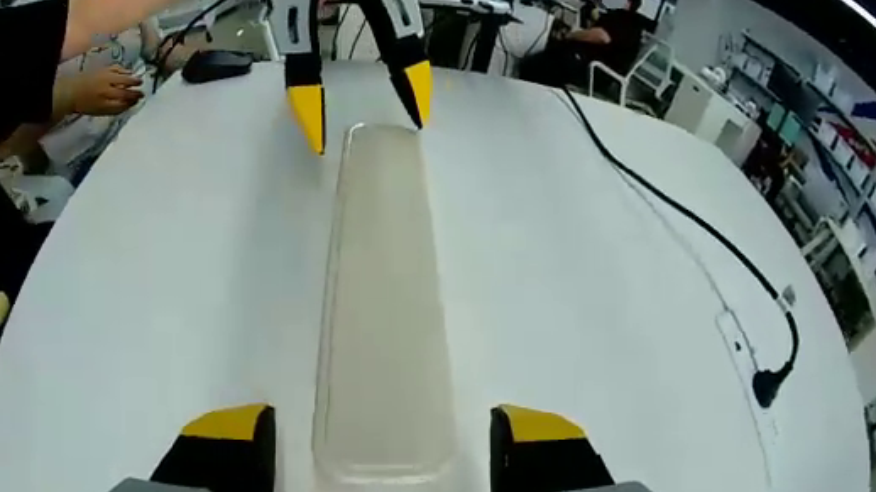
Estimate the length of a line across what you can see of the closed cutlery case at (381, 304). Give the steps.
Real span ≈ 6.6 cm
Edge pixels: (323, 304), (442, 304)
Span in pixels = 442 - 323 = 119 px
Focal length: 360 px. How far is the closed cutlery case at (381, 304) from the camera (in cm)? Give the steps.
Depth = focal length × real span / span in pixels = 360 × 6.6 / 119 = 20.0 cm
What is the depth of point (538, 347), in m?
0.19
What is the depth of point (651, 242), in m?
0.27
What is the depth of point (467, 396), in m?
0.16
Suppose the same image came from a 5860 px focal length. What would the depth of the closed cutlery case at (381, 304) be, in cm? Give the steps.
Depth = focal length × real span / span in pixels = 5860 × 6.6 / 119 = 325.0 cm
